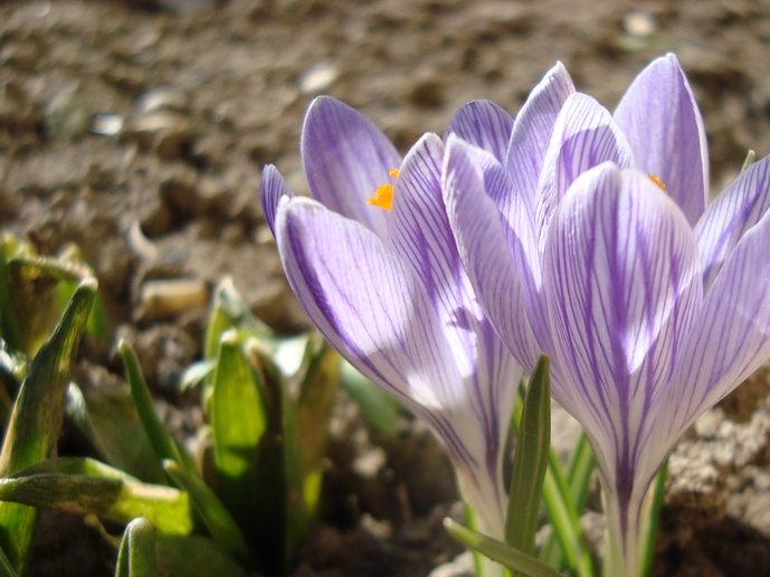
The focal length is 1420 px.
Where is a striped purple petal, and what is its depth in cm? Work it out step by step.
Position in the image: (618, 312)
Opposite edges: (618, 500), (621, 171)
Apparent size = sqrt((621 - 618)**2 + (500 - 171)**2) = 329 px
Actual size ~ 4.1 cm
Depth = focal length * actual size / apparent size = 1420 * 4.1 / 329 = 17.7 cm
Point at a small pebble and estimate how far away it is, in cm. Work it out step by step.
Position in the image: (171, 299)
Opposite edges: (140, 304), (208, 292)
Apparent size = sqrt((208 - 140)**2 + (304 - 292)**2) = 69 px
Actual size ~ 1.5 cm
Depth = focal length * actual size / apparent size = 1420 * 1.5 / 69 = 30.9 cm
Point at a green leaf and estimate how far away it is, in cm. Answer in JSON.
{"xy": [528, 510], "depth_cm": 19.7}
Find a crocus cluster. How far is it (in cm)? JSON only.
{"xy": [562, 278], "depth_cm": 17.6}
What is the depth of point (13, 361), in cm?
22.7
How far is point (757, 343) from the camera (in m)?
0.180
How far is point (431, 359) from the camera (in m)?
0.193
